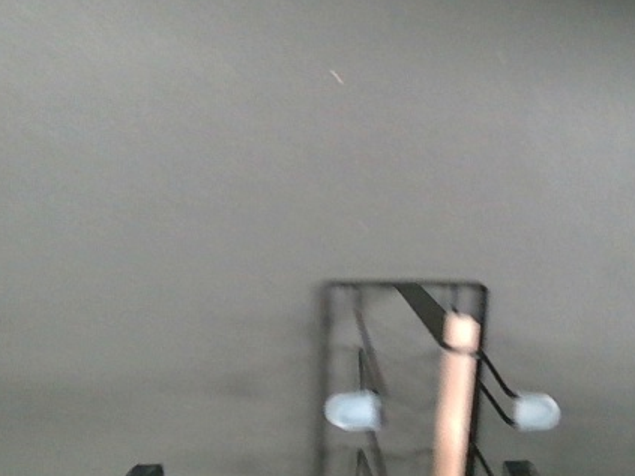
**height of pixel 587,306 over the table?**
0.0 cm.

